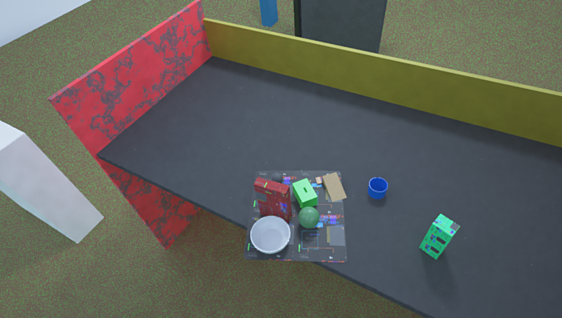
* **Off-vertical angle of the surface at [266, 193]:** 0 degrees
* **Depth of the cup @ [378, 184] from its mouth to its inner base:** 41 mm
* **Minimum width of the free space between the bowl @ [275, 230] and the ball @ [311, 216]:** 37 mm
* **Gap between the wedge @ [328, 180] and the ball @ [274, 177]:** 136 mm
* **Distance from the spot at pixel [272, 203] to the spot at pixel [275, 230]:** 102 mm
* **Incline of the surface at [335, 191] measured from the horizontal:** 17 degrees
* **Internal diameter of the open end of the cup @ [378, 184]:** 57 mm
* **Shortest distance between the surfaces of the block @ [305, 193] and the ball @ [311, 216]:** 18 mm
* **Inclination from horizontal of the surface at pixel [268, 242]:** 0 degrees
